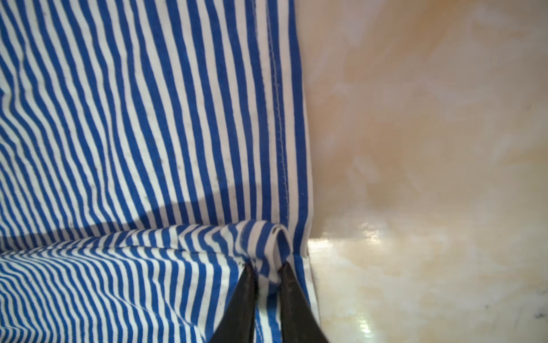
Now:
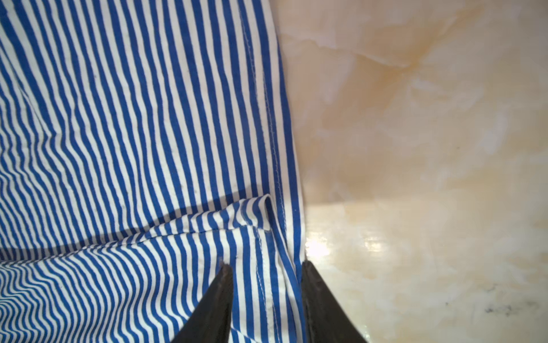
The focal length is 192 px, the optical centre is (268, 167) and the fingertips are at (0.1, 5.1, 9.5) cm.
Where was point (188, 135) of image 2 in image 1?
[168, 93]
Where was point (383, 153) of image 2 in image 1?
[424, 115]
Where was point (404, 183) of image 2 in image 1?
[448, 156]
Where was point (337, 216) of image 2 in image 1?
[356, 198]
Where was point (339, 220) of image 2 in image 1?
[358, 204]
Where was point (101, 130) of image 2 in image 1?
[58, 88]
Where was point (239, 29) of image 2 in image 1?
out of view
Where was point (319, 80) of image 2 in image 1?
[344, 12]
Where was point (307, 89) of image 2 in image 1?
[326, 25]
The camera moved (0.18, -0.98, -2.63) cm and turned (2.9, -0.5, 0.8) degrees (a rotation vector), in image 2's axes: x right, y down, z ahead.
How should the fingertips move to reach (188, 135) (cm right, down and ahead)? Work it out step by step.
In image 1: (168, 93)
Lens distortion: small
Corrected for the turn = (168, 93) rotated by (-2.9, 0.5, -0.8) degrees = (171, 106)
Disparity in y = 106 - 135 = -29 px
Pixels from centre = 106 - 167 = -61 px
Depth = (focal length * move down - pixels from centre * move ahead) / disparity = (192 * (-0.98) - (-61) * (-2.63)) / (-29) = (-188.16 - 160.43) / (-29) = -348.59 / (-29) = 12.0 cm
Right of the camera: about -5.0 cm
Down from the camera: about -1.8 cm
From the fingertips = (right, down, depth) - fingertips = (-5.0, -1.8, 12.0) - (0.1, 5.1, 9.5) = (-5.1, -6.9, 2.5) cm
Is that point where the fingertips would close? no
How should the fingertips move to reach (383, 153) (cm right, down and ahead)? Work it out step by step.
In image 1: (424, 115)
Lens distortion: small
Corrected for the turn = (424, 115) rotated by (-2.9, 0.5, -0.8) degrees = (424, 123)
Disparity in x = 424 - 383 = 41 px
Pixels from centre = 424 - 268 = 156 px
Depth = (focal length * move right - pixels from centre * move ahead) / disparity = (192 * 0.18 - 156 * (-2.63)) / 41 = (34.56 - (-410.28)) / 41 = 444.84 / 41 = 10.8 cm
Right of the camera = (x - centre x) * depth / focal length = (383 - 268) * 10.8 / 192 = 6.5 cm
Down from the camera = (y - centre y) * depth / focal length = (153 - 167) * 10.8 / 192 = -0.8 cm
From the fingertips = (right, down, depth) - fingertips = (6.5, -0.8, 10.8) - (0.1, 5.1, 9.5) = (6.4, -5.9, 1.3) cm
Is that point where the fingertips would close? no
